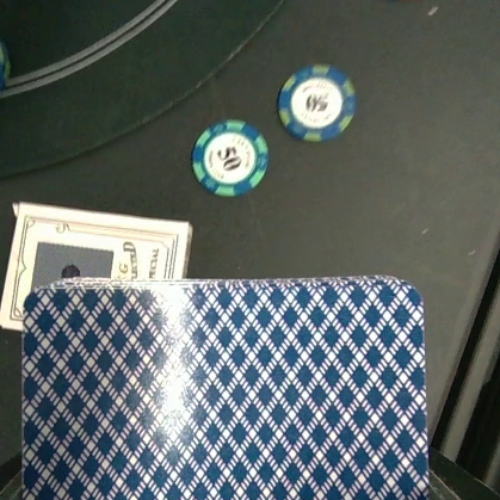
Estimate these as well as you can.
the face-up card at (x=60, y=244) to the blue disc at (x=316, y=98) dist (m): 0.15
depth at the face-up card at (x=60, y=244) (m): 0.24
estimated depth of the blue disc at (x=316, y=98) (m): 0.25
